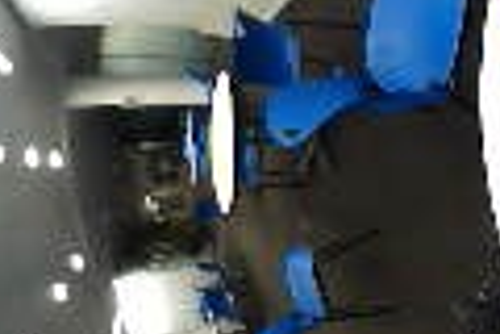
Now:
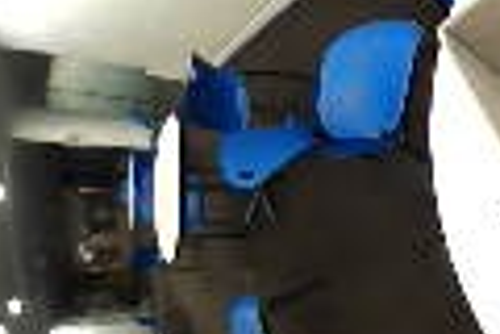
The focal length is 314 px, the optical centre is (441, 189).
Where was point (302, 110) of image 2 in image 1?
[353, 61]
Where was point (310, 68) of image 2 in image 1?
[359, 17]
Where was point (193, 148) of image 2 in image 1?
[250, 101]
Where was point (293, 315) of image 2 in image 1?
[345, 263]
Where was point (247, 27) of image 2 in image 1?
out of view
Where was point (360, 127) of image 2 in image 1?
[408, 79]
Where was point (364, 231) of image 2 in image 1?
[417, 183]
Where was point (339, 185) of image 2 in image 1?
[392, 136]
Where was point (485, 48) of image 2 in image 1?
out of view
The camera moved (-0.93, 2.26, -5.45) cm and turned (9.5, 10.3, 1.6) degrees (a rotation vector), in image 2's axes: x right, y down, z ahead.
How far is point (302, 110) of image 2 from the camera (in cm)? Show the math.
In image 1: (353, 61)
Lens distortion: too large to triangulate
Depth ≈ 198.4 cm
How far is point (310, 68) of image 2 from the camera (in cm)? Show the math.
In image 1: (359, 17)
Lens distortion: too large to triangulate
Depth ≈ 199.3 cm
